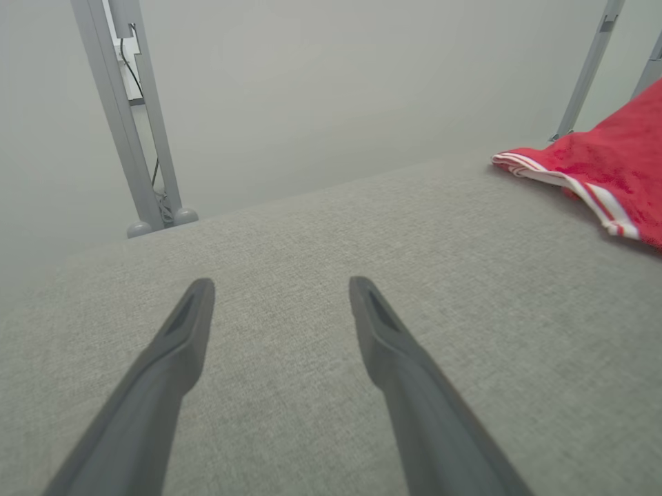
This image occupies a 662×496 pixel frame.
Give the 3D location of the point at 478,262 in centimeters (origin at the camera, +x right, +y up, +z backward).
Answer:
(9.3, -0.9, -22.5)

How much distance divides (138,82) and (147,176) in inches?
5.10

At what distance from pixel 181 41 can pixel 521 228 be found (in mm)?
452

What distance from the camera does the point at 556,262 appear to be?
230 mm

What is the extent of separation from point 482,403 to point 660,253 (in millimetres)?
207

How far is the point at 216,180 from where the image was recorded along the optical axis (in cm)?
54.6

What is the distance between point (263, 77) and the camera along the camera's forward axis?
1.659 feet

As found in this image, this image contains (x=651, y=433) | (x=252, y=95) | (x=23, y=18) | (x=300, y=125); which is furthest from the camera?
(x=300, y=125)

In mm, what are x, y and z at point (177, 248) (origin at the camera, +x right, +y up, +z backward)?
(-112, 0, -234)

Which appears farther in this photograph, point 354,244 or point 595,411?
point 354,244

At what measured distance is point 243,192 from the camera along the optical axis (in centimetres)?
58.6

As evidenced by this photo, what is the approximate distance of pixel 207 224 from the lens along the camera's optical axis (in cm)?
26.9

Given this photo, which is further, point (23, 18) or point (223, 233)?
point (23, 18)

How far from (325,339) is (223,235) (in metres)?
0.13

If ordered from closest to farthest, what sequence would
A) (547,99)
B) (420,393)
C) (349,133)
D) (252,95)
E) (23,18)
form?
(420,393), (23,18), (252,95), (349,133), (547,99)

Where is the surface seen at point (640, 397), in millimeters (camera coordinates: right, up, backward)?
(131, -64, -149)

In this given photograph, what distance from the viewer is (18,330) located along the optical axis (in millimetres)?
160

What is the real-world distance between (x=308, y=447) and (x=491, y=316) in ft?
0.38

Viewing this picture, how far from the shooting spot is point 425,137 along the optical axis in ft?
2.43

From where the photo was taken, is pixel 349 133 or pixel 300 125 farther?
pixel 349 133

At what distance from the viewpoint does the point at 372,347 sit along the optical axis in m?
0.09

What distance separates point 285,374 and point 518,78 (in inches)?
34.71

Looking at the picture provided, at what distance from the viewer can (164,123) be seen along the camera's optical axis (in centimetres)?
46.2
